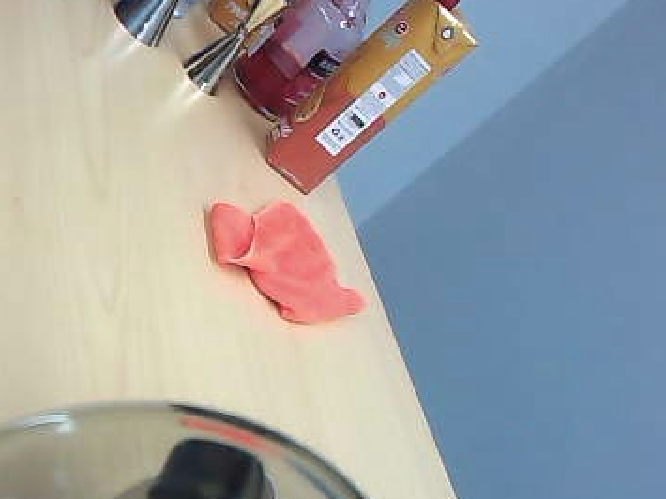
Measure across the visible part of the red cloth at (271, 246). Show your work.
True size ≈ 16.4 cm
Opposite edges: (220, 203), (350, 314)
Size in the image = √((350 - 220)² + (314 - 203)²) = 171 px
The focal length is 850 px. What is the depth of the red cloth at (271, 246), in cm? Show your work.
Distance from the camera = focal length × true size / size in the image = 850 × 16.4 / 171 = 81.5 cm
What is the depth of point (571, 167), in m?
2.132
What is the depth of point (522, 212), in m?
2.193
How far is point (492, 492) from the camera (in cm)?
188.0
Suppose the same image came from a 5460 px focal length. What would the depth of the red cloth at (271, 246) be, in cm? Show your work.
Distance from the camera = focal length × true size / size in the image = 5460 × 16.4 / 171 = 523.6 cm
